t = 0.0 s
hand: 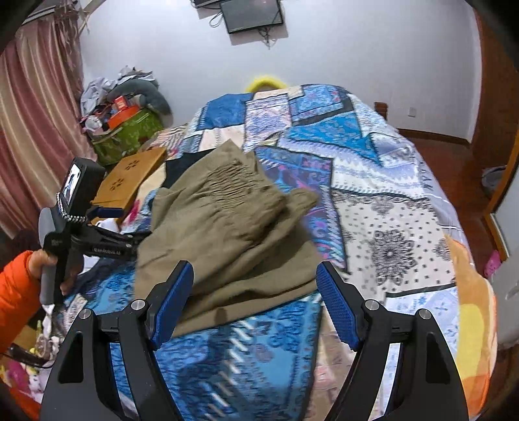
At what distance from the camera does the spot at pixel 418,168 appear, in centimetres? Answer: 36.0 cm
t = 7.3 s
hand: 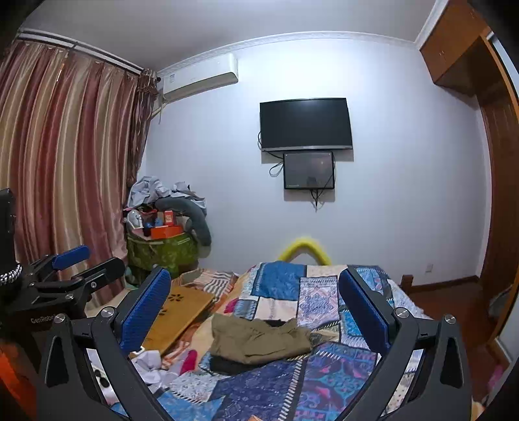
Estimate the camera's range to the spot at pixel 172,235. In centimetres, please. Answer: 156.2 cm
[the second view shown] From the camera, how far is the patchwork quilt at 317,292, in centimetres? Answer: 77.9 cm
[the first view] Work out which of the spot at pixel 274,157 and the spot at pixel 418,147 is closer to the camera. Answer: the spot at pixel 274,157
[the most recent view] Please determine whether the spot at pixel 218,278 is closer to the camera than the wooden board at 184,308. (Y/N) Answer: N
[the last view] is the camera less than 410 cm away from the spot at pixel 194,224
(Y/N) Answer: Y
